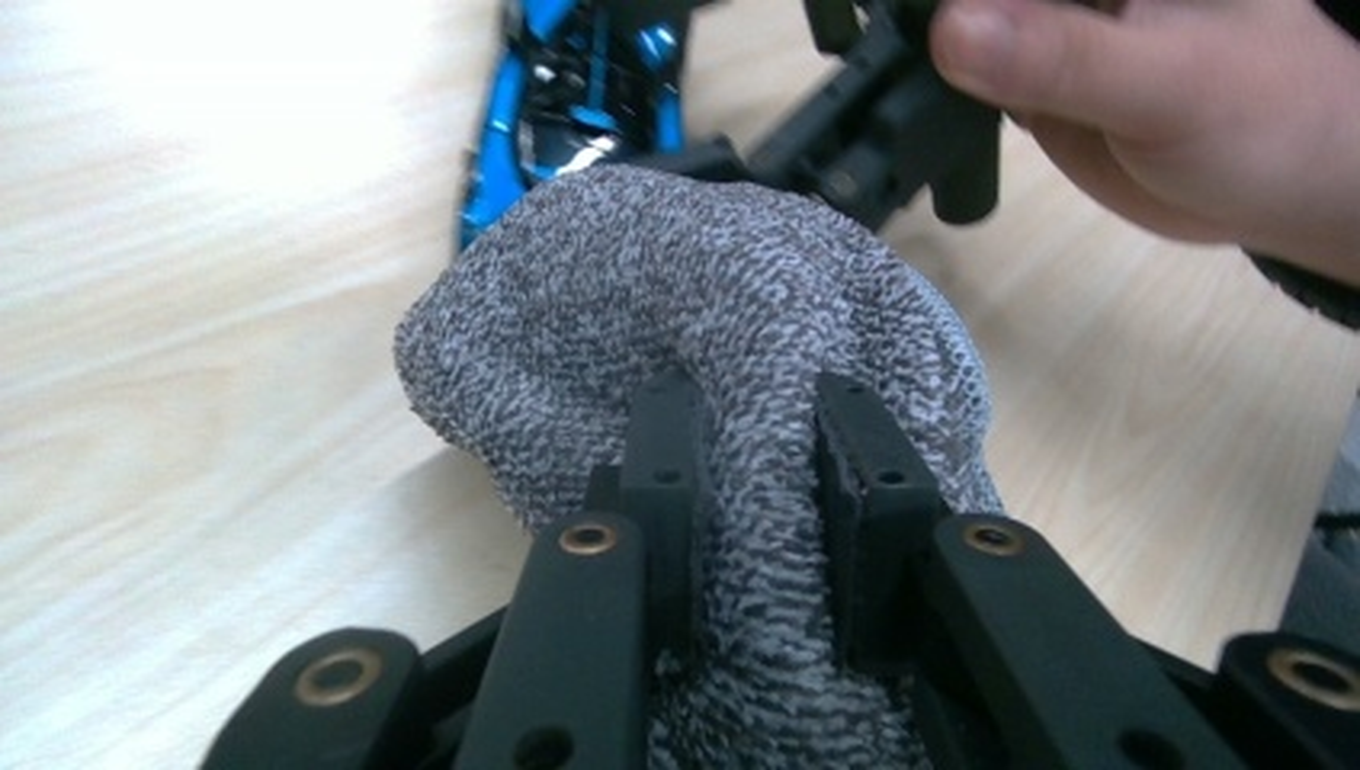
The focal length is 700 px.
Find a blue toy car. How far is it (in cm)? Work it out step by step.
Position in the image: (582, 104)
Opposite edges: (485, 122), (681, 127)
Apparent span = sqrt((681 - 485)^2 + (127 - 122)^2) = 196 px
Actual span ≈ 6.3 cm
Depth = focal length * actual span / apparent span = 700 * 6.3 / 196 = 22.5 cm
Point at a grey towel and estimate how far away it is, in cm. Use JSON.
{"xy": [643, 271], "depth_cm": 10.1}
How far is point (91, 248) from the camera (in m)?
0.175
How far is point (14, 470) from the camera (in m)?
0.147
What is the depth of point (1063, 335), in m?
0.276
